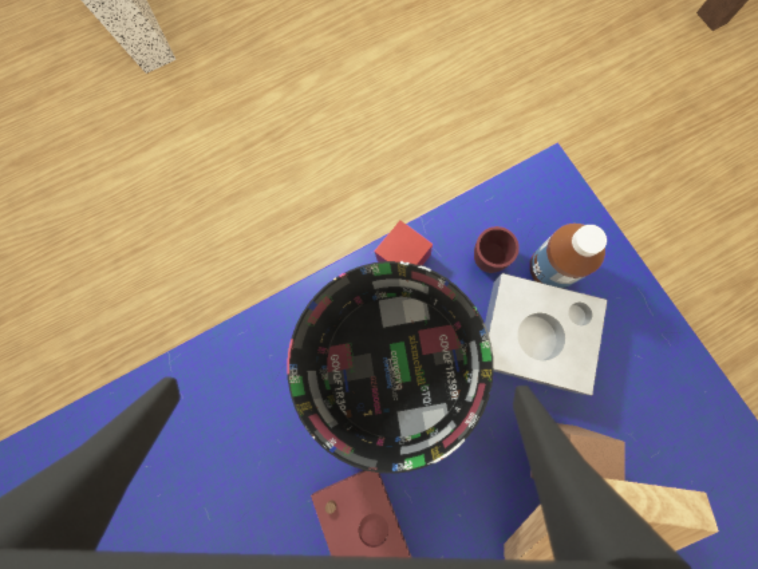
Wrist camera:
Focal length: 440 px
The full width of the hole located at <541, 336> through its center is 5cm.
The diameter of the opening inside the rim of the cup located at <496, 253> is 4cm.
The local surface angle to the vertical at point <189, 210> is 90°.
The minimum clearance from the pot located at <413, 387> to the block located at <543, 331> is 1cm.
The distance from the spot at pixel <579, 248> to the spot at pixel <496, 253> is 14cm.
